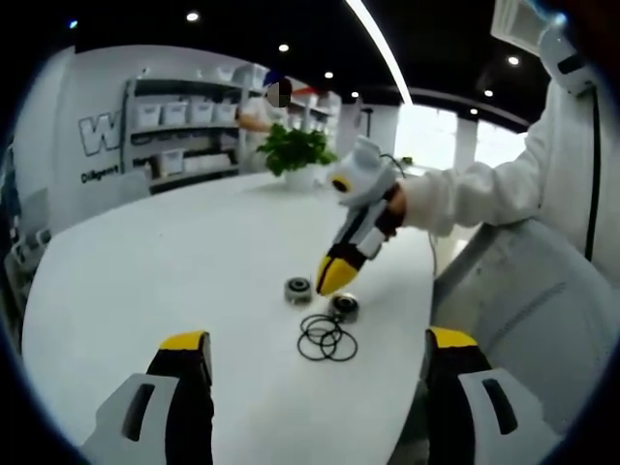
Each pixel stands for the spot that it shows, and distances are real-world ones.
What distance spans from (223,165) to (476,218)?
9.067 feet

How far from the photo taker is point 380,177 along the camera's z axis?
23.0cm

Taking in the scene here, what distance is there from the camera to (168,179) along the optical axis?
169.7 cm

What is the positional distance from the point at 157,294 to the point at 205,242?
0.613 feet

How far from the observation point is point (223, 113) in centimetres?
186.4

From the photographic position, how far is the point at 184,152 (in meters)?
2.15

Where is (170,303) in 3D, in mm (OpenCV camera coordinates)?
(-208, 95, 235)

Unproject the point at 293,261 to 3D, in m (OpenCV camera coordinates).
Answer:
(-0.039, 0.042, 0.375)

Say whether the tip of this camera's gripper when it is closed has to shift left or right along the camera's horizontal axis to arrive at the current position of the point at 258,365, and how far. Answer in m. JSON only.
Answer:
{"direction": "left", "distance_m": 0.062}

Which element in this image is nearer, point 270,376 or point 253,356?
point 270,376

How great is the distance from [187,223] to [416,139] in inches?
205.64

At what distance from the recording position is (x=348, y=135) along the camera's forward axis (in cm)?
475.2

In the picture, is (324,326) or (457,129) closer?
(324,326)

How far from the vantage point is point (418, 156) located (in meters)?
4.28

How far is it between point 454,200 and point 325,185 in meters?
0.89

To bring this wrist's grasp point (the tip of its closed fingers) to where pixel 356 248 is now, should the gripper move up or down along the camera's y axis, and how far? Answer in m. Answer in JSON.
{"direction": "up", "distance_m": 0.047}

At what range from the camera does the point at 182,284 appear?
0.910 ft

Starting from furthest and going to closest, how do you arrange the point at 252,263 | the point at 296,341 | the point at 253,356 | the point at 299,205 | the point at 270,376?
the point at 299,205, the point at 252,263, the point at 296,341, the point at 253,356, the point at 270,376

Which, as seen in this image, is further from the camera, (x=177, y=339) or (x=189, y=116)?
(x=189, y=116)

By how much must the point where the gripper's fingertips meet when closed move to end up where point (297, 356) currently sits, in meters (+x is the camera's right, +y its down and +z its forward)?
(-0.021, 0.070, 0.080)

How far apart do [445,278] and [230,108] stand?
2539mm

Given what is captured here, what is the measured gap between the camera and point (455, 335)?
0.08 metres

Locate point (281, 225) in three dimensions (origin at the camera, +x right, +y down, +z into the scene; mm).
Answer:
(-85, -33, 527)

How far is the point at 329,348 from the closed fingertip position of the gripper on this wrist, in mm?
116

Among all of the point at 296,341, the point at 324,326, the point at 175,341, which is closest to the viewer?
the point at 175,341

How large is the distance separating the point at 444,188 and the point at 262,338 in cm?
30.1

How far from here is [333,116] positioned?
4057 millimetres
